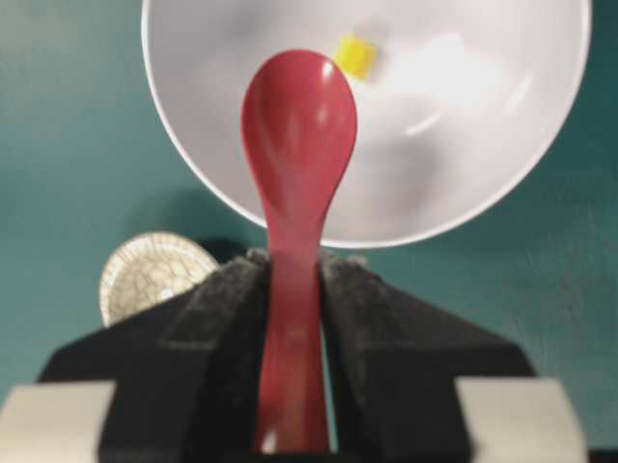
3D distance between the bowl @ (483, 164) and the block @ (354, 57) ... 7.1 centimeters.
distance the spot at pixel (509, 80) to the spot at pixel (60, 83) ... 19.8 centimeters.
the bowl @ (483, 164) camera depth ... 23.2 centimeters.
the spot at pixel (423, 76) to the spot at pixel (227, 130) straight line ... 8.6 centimeters.
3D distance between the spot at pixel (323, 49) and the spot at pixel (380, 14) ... 2.7 centimeters.
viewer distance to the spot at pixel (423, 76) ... 26.5 centimeters.
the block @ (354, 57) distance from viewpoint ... 25.9 centimeters.
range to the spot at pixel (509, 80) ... 24.1 centimeters.
